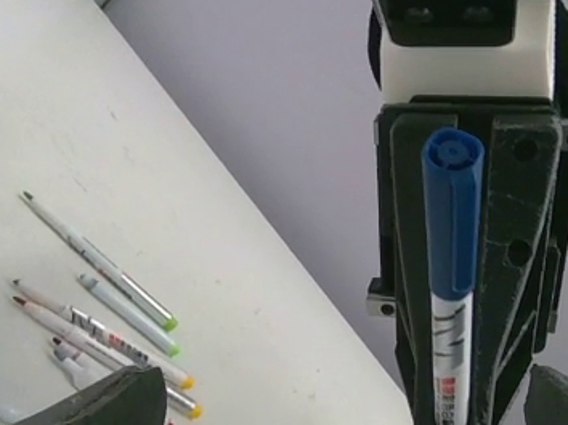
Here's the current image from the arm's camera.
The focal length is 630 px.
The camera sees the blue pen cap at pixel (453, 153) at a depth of 5.0 in.
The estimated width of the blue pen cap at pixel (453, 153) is 0.5 in.
